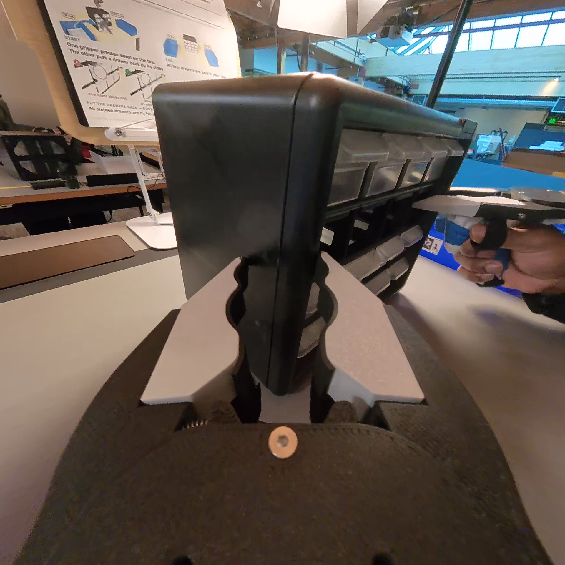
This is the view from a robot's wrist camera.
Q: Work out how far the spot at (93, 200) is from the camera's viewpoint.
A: 133.6 cm
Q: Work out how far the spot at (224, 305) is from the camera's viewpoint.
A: 9.4 cm
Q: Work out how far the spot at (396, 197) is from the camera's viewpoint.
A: 19.6 cm
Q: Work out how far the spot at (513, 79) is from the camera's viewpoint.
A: 470.6 cm
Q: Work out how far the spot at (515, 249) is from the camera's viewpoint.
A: 27.0 cm
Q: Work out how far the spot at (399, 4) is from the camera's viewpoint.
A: 447.5 cm
